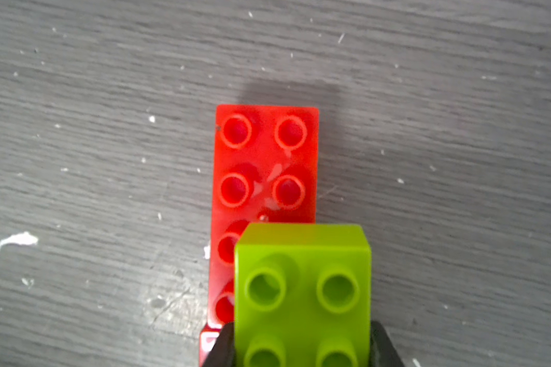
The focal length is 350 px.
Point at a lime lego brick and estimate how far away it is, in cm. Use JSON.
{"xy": [304, 265], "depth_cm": 7.1}
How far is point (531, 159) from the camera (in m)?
0.12
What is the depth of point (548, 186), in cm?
11.6
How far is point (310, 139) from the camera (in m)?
0.10
